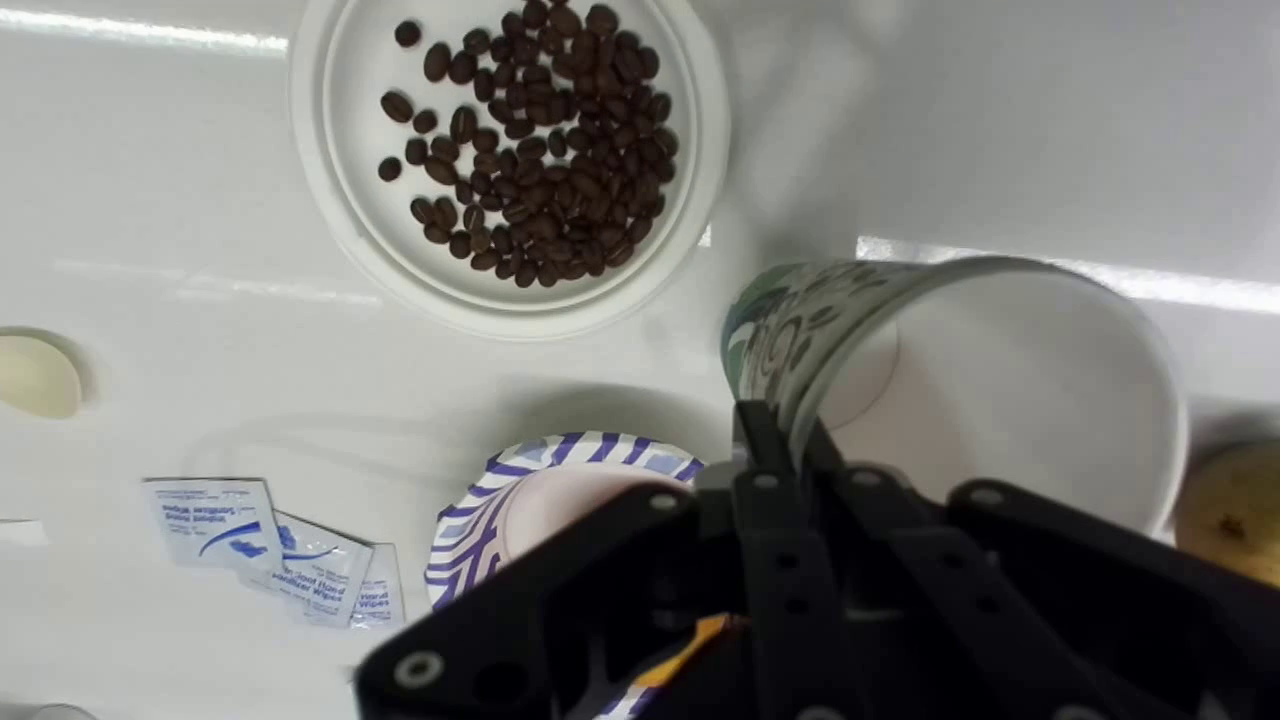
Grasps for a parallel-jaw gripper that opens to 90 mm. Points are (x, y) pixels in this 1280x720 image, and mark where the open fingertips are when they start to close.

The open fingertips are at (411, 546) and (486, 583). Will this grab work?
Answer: No

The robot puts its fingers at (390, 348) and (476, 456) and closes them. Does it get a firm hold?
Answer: No

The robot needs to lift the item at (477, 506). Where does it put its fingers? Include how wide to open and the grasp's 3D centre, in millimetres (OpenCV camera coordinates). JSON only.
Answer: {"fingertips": [[487, 388], [567, 490]], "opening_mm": 58, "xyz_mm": [-50, 32, 311]}

